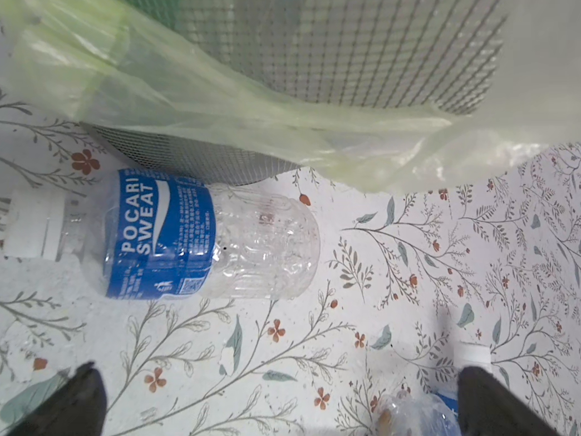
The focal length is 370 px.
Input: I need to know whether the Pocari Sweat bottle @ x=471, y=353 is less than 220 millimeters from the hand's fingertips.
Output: no
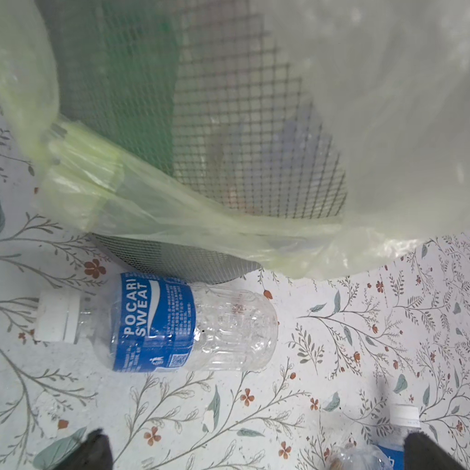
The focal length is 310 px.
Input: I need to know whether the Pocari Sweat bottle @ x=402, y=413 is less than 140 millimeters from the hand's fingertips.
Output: no
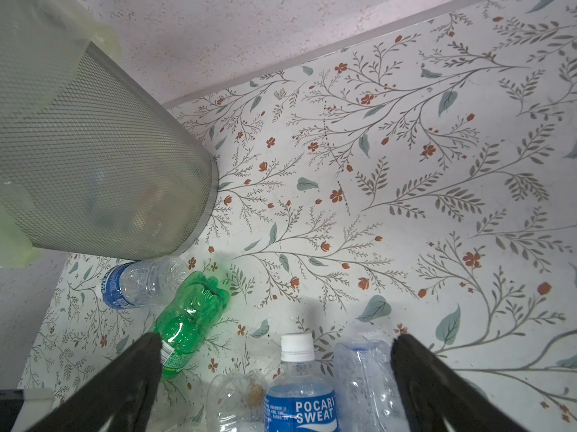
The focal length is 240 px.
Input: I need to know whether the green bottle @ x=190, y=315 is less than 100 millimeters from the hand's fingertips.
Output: no
